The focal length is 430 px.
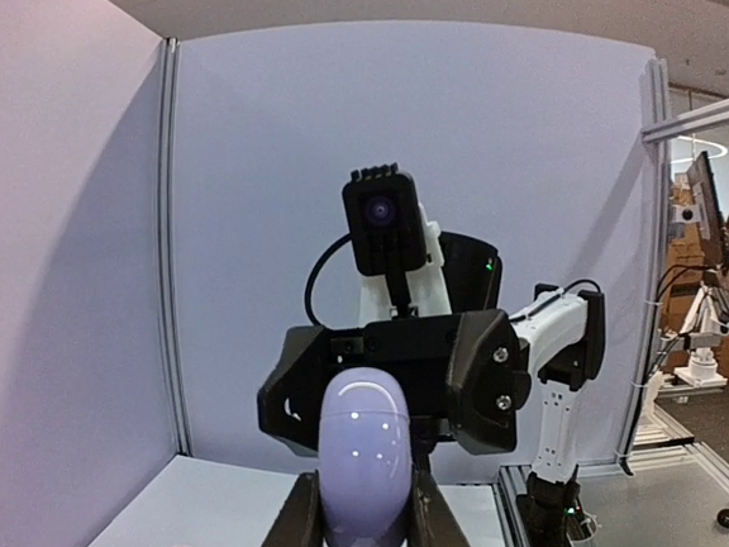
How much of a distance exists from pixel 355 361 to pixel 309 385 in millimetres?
45

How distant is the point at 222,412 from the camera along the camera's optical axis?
35.76 inches

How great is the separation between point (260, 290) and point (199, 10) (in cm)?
239.6

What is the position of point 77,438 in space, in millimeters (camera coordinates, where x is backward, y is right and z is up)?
(-575, -478, -277)

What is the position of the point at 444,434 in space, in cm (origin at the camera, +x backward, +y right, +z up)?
(-20.4, 4.0, -8.1)

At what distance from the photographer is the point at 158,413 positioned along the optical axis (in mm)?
844

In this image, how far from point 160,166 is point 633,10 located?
3089 millimetres

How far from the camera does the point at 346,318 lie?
2.761 feet

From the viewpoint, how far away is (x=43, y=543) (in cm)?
44.5

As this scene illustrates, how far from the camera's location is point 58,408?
53.8 centimetres

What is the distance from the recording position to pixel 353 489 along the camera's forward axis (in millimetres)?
81

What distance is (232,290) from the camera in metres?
0.864

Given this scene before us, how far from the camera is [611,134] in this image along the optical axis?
738mm

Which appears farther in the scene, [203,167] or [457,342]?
[203,167]

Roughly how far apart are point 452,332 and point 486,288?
10.5 centimetres

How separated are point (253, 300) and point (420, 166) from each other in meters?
0.426

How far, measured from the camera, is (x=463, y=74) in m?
0.754

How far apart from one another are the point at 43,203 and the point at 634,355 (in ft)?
3.696

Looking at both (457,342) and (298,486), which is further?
(457,342)

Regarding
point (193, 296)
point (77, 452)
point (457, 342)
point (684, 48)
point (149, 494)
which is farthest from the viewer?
point (684, 48)

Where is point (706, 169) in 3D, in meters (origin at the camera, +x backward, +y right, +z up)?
(-0.571, 0.595, 0.180)

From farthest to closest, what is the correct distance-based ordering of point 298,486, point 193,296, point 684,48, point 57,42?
1. point 684,48
2. point 193,296
3. point 57,42
4. point 298,486

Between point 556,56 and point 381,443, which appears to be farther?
point 556,56
